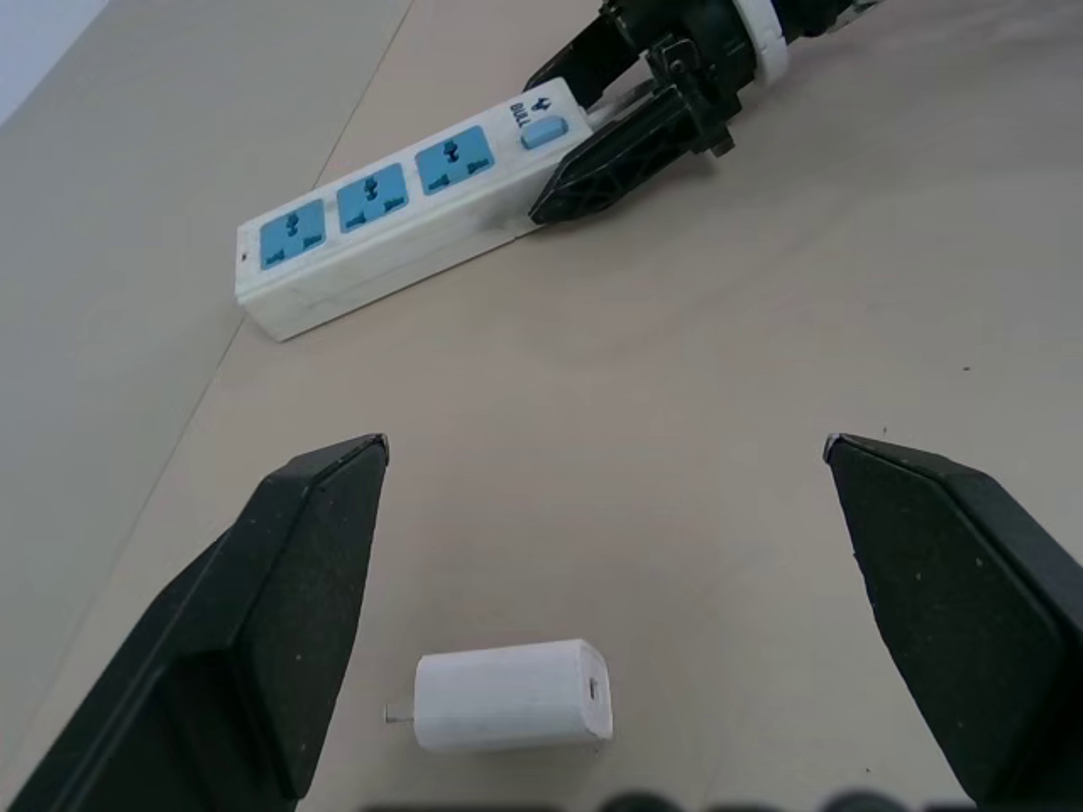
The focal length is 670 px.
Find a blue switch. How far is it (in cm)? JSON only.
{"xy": [544, 131], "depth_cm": 28.0}
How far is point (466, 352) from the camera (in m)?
0.28
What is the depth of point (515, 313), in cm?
28.8
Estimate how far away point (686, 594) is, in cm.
20.2
